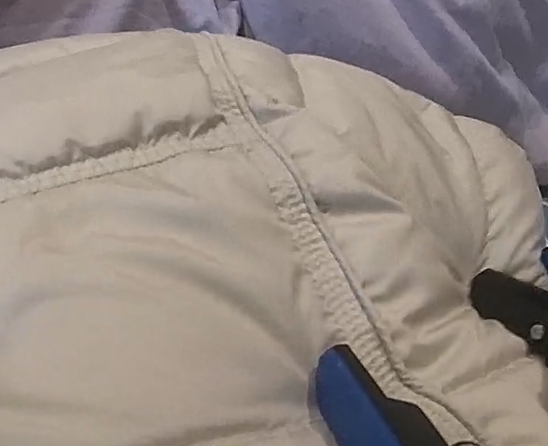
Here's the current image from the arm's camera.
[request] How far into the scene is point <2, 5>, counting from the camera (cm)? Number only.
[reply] 24.7
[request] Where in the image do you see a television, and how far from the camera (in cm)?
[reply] not found
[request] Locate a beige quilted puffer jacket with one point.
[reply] <152, 279>
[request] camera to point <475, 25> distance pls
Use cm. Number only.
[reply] 36.6
